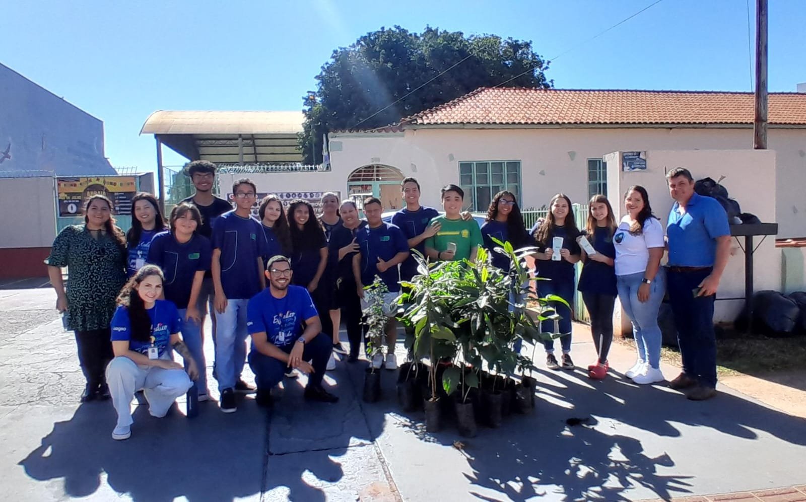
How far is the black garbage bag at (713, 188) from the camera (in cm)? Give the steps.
Edge pixels: (694, 184), (728, 193)
Real size ~ 40.7 cm
Size in the image = sqrt((728 - 694)**2 + (193 - 184)**2) = 35 px
Focal length ~ 540 px
Distance from the camera = focal length * real size / size in the image = 540 * 40.7 / 35 = 627.9 cm
